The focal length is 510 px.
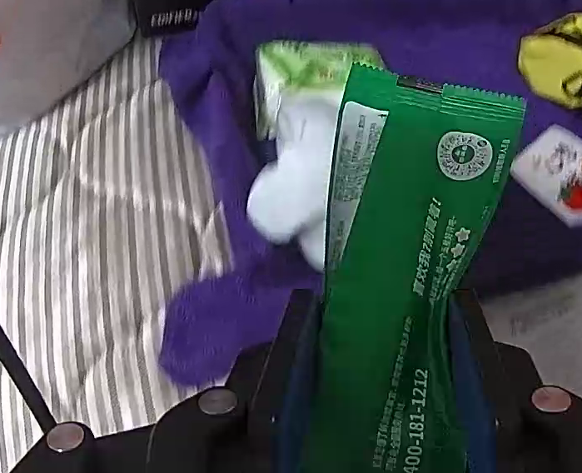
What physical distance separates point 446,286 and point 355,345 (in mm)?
25

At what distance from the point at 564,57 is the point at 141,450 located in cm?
32.7

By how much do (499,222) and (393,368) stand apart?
17.0cm

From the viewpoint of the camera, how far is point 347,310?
118mm

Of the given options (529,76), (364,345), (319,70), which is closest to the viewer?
(364,345)

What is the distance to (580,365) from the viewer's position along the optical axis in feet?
0.71

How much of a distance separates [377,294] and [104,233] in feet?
0.60

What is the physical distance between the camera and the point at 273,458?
0.07 meters

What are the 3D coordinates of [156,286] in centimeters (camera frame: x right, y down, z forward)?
(-6.6, 2.5, 24.4)

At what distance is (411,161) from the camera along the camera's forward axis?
99 mm

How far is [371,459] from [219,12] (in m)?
0.27

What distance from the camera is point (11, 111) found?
276 mm

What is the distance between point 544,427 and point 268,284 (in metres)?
0.14

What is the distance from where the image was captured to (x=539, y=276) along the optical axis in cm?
22.9

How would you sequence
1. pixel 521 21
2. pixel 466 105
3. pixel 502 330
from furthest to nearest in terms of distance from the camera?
pixel 521 21, pixel 502 330, pixel 466 105

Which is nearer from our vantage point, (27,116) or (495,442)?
(495,442)

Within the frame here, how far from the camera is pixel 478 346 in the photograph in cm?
9.2

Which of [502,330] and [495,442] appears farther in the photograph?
[502,330]

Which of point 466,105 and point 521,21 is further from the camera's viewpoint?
point 521,21

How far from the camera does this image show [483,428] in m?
0.08

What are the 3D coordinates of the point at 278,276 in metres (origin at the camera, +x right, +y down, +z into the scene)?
(-0.005, 0.016, 0.200)

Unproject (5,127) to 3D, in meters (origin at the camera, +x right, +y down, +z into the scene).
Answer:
(-0.186, -0.062, 0.287)

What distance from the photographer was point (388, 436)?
0.357 ft
